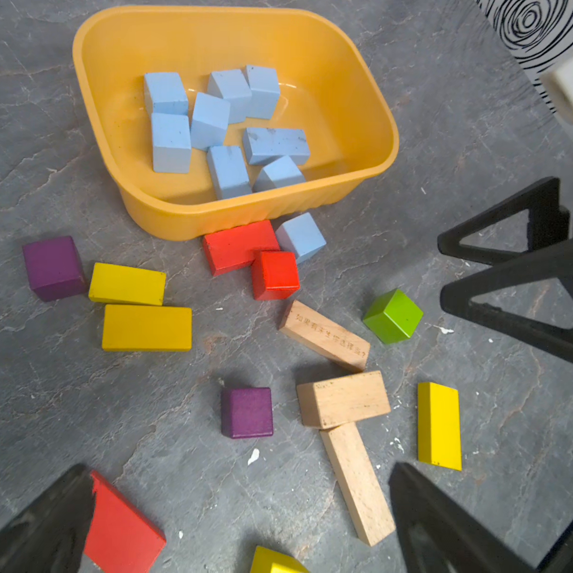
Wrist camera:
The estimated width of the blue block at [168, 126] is 2.9 cm.
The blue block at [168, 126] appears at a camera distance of 25.2 cm.
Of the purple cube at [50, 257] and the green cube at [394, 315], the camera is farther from the green cube.
